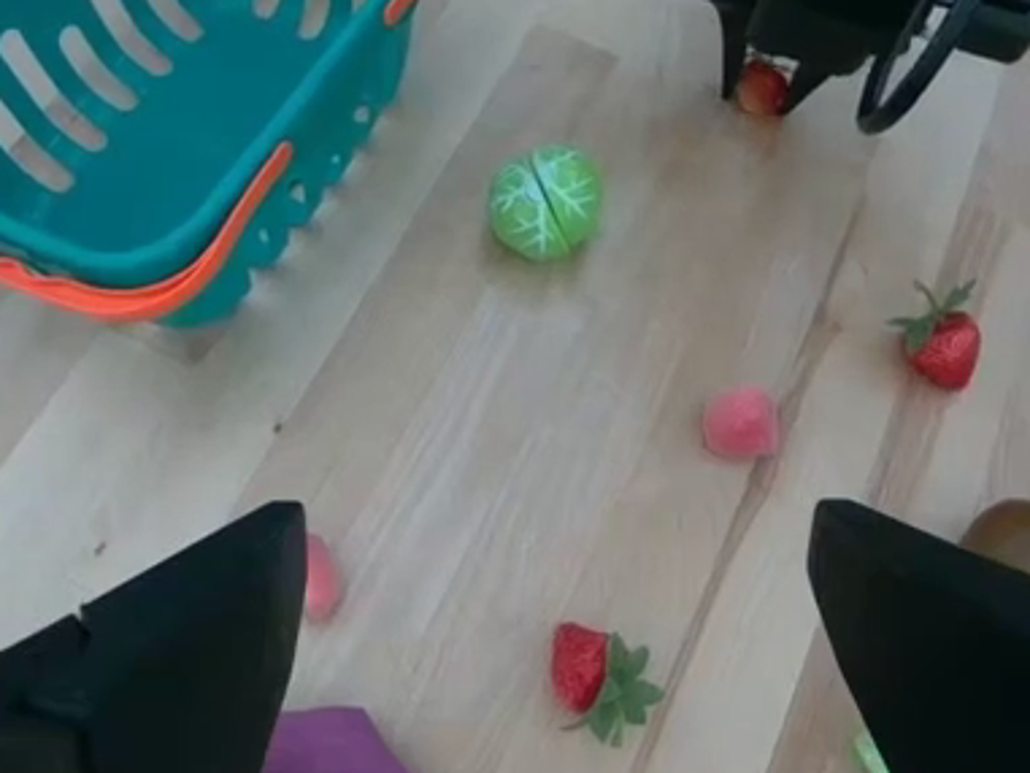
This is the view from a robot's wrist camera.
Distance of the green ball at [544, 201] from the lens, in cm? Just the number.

37.5

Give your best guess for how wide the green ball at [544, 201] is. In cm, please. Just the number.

4.8

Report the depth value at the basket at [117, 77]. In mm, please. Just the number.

426

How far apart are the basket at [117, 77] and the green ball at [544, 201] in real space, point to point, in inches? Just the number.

8.8

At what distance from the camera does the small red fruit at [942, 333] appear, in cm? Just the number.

37.8

